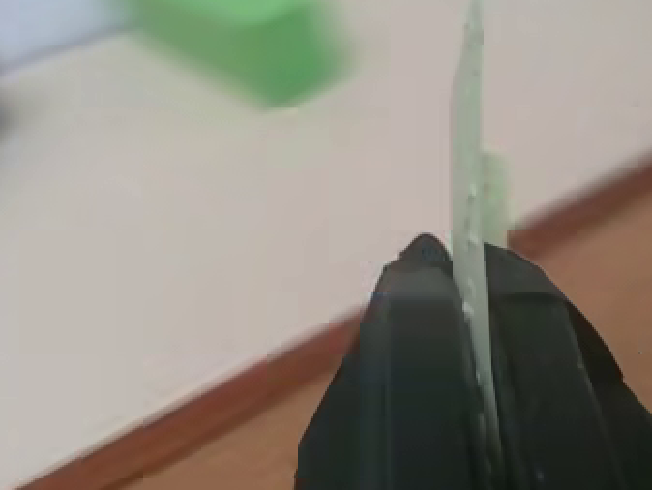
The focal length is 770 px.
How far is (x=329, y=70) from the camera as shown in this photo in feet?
1.328

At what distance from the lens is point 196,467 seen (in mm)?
233

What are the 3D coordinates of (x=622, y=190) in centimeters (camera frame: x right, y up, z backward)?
(11.5, 2.1, -28.7)

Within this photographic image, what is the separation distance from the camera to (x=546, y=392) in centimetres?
6.5

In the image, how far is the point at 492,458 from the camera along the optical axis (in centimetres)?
6.3

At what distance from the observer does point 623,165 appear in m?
0.304

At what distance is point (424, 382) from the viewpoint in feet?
0.217

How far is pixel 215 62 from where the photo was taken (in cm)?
43.7

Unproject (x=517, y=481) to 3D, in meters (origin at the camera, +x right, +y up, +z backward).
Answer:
(0.015, -0.018, -0.059)

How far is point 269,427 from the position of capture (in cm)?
23.9

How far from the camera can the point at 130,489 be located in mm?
232

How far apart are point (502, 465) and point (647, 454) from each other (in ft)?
0.041

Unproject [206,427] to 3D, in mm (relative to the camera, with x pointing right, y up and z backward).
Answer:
(-36, -55, -240)
